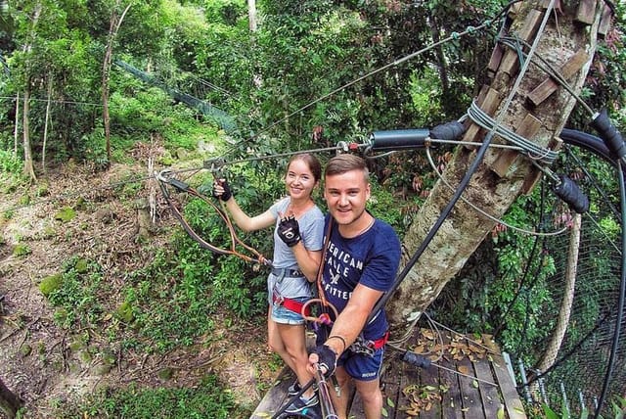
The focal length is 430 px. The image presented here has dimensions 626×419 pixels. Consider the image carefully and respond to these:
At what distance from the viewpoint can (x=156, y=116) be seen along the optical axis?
25.6ft

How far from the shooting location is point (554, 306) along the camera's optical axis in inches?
164

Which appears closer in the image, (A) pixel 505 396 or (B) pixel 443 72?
(A) pixel 505 396

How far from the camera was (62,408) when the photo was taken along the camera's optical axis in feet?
11.8

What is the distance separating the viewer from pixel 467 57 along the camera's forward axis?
11.7 ft

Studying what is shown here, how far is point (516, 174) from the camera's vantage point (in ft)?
6.63

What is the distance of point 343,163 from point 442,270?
42.6 inches

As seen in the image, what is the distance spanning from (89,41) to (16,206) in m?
2.56

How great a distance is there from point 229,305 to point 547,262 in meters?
2.88

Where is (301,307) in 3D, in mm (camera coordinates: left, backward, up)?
(56, -2135, -489)

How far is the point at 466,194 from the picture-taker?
2160mm

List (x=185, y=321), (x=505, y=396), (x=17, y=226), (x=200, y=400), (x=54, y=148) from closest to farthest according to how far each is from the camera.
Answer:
1. (x=505, y=396)
2. (x=200, y=400)
3. (x=185, y=321)
4. (x=17, y=226)
5. (x=54, y=148)

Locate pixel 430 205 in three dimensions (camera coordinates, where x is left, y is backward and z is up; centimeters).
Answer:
(-66, -241, 2)

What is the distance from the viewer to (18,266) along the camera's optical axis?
495cm

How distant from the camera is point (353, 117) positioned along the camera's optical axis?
11.9 feet

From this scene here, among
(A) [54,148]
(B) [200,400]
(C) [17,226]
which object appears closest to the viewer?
(B) [200,400]

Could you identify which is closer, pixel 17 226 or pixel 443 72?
pixel 443 72

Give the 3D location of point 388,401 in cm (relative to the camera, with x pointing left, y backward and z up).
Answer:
(-43, -243, -109)

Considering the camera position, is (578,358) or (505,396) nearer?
(505,396)

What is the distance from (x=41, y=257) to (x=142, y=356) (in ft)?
6.79

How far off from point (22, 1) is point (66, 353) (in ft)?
14.6

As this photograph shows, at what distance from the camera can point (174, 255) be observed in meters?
4.71

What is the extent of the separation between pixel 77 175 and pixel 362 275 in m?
5.74
